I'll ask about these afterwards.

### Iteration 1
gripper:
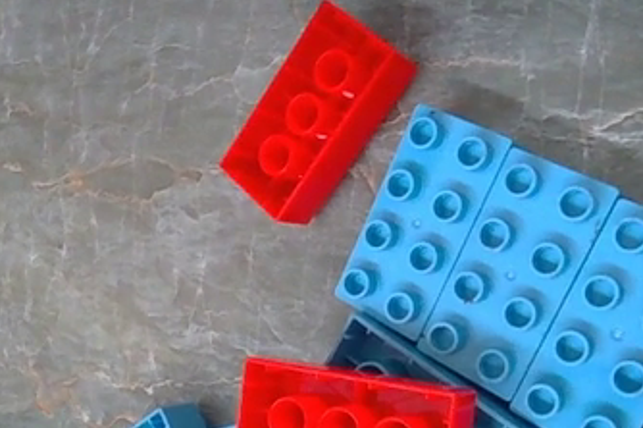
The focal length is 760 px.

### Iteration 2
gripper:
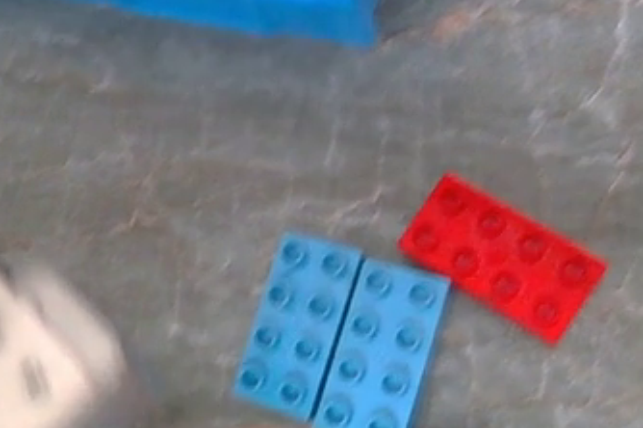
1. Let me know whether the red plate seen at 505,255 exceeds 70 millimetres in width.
no
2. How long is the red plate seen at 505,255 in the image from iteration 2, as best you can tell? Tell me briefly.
63 millimetres or so.
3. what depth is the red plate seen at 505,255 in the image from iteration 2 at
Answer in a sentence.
That's 255 millimetres.
